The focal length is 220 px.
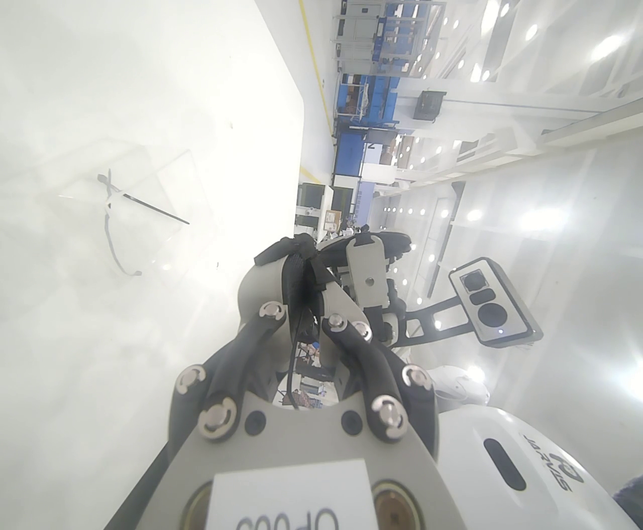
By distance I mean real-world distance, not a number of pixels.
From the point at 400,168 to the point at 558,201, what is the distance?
317.7 cm

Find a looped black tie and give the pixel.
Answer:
(151, 206)

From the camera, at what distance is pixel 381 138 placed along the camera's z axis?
5.136 m

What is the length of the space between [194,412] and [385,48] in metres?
5.684

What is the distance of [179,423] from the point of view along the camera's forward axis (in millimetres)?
63

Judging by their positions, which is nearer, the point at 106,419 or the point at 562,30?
the point at 106,419

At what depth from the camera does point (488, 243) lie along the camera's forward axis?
4.788m

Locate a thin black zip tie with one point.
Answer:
[293,361]

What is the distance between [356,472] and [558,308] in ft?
18.585

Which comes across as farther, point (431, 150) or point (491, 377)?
point (431, 150)

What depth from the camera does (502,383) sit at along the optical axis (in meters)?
4.404

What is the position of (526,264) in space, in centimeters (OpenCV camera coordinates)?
(406.5, 1.7, 419.0)

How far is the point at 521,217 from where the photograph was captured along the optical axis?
431.0 centimetres

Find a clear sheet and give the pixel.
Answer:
(151, 170)

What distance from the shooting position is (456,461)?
13.93 inches

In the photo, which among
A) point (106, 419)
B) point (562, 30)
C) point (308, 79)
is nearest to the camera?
point (106, 419)

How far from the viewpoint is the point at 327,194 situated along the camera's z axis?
2.268 meters

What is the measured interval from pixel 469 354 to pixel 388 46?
6.343 m

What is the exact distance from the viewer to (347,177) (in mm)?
5584

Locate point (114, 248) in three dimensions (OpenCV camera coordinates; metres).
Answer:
(-0.165, -0.013, 0.190)
